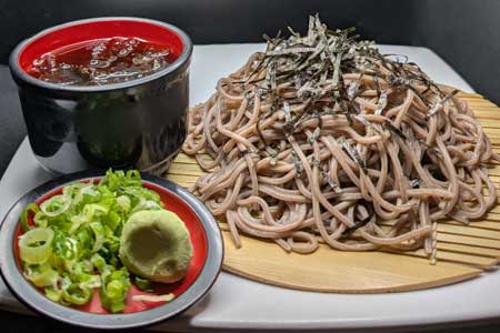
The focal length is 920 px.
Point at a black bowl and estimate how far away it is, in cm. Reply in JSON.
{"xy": [105, 108], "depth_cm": 40.7}
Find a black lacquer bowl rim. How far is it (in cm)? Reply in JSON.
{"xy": [100, 88], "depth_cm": 40.1}
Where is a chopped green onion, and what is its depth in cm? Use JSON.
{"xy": [83, 240], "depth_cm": 37.6}
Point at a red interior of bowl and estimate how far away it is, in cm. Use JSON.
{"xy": [159, 286], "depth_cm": 37.8}
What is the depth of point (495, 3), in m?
0.57
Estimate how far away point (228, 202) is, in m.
0.43
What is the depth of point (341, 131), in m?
0.44
